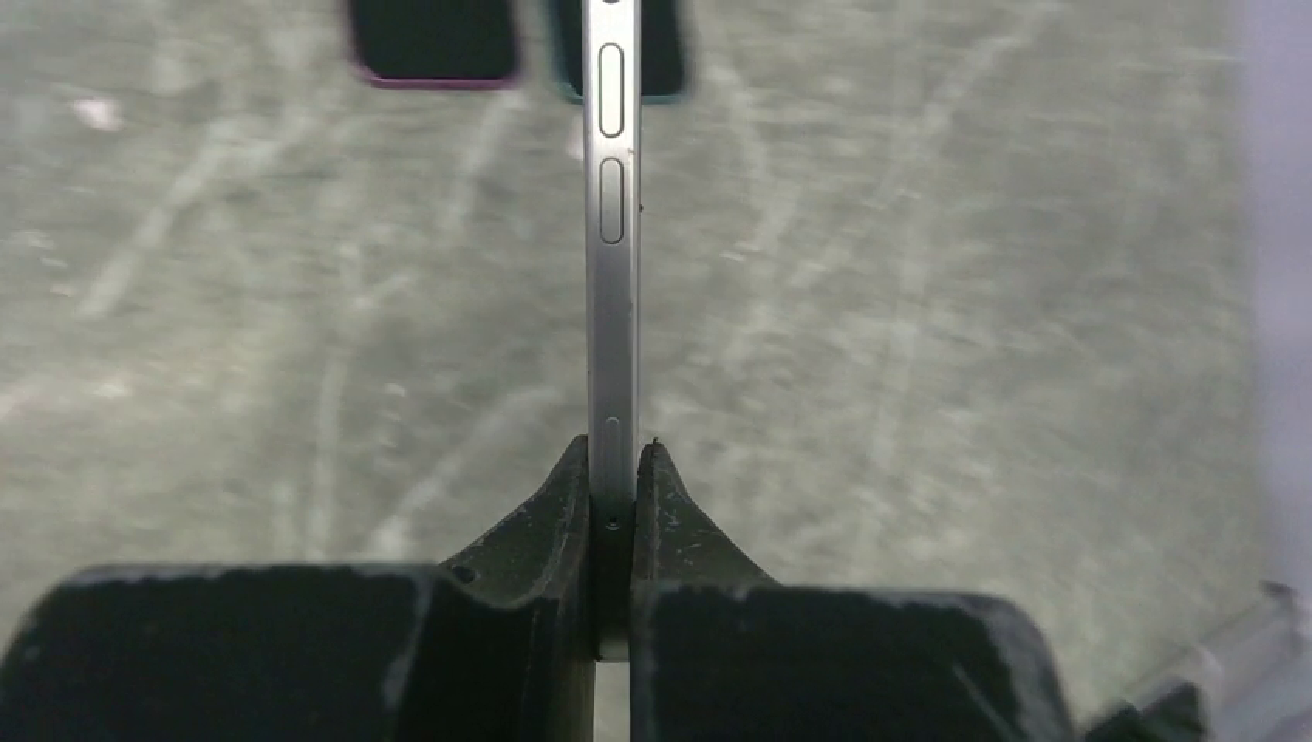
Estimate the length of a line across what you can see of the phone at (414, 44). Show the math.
Actual size ≈ 6.5 cm
Opposite edges: (351, 44), (517, 44)
Apparent size = 517 - 351 = 166 px
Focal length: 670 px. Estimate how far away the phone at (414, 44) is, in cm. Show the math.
Depth = focal length * actual size / apparent size = 670 * 6.5 / 166 = 26.2 cm
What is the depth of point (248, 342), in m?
0.25
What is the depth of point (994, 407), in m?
0.43
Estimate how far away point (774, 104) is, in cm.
35.1
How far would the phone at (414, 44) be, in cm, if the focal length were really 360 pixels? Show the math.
Depth = focal length * actual size / apparent size = 360 * 6.5 / 166 = 14.1 cm
